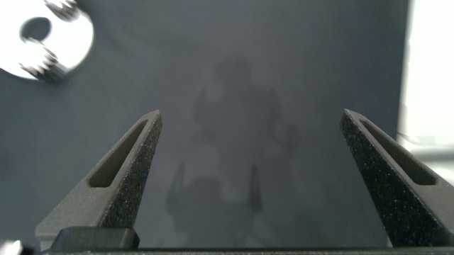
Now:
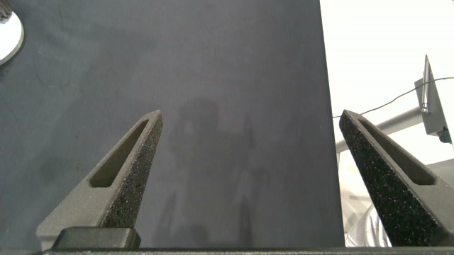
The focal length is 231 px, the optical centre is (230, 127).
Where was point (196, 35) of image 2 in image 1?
[263, 51]
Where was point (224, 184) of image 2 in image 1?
[271, 226]
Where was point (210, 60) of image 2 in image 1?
[274, 83]
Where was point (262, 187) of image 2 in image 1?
[310, 234]
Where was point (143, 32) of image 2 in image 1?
[207, 42]
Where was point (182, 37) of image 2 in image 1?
[248, 52]
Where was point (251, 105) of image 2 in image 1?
[312, 142]
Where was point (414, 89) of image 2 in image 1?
out of view
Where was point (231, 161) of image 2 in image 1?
[282, 203]
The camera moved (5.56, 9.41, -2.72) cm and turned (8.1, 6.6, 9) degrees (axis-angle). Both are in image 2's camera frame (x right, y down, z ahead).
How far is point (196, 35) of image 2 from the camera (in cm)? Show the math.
Match in image 1: (263, 51)
Lens distortion: small
With the camera's turn undone = (263, 51) rotated by (-8.1, -6.6, -9) degrees = (226, 84)
Shift in y = 84 - 35 = 49 px
Pixels from centre = 84 - 127 = -43 px
Depth = (focal length × move down - pixels from centre × move ahead) / shift = (231 × 9.41 - (-43) × (-2.72)) / 49 = (2173.71 - 116.96) / 49 = 2056.75 / 49 = 42.0 cm
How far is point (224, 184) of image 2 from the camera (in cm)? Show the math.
Match in image 1: (271, 226)
Lens distortion: small
With the camera's turn undone = (271, 226) rotated by (-8.1, -6.6, -9) degrees = (264, 259)
Shift in y = 259 - 184 = 75 px
Pixels from centre = 259 - 127 = 132 px
Depth = (focal length × move down - pixels from centre × move ahead) / shift = (231 × 9.41 - 132 × (-2.72)) / 75 = (2173.71 - (-359.04)) / 75 = 2532.75 / 75 = 33.8 cm
